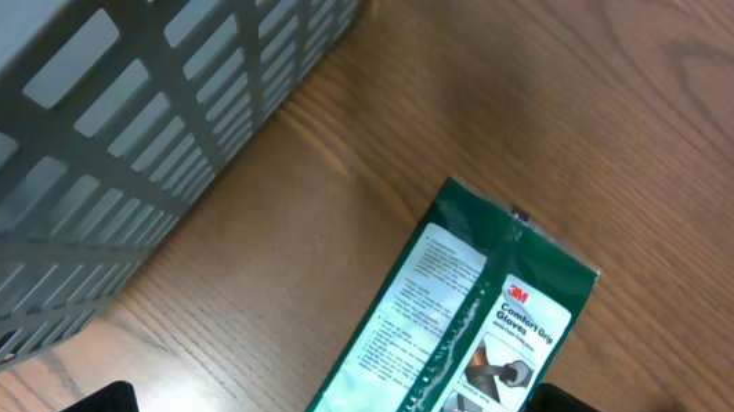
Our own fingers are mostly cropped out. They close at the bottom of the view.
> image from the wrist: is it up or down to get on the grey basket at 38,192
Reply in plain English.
Go up.
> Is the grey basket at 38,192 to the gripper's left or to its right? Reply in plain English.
Easy: left.
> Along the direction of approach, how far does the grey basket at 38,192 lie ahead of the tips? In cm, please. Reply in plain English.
5.0 centimetres more.
